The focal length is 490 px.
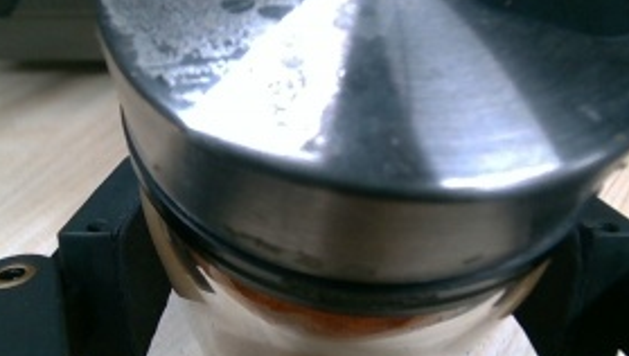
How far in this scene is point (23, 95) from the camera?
182mm

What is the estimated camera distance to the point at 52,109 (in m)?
0.179

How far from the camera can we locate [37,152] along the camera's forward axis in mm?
167

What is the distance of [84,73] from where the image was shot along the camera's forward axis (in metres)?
0.191

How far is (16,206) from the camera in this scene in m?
0.154

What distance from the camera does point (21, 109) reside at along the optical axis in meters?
0.178

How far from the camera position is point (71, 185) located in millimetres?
160

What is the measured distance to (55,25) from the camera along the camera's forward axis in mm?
164

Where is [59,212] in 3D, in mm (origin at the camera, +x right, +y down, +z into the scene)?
(-82, 11, 154)

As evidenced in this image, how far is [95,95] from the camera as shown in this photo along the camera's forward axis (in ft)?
0.605
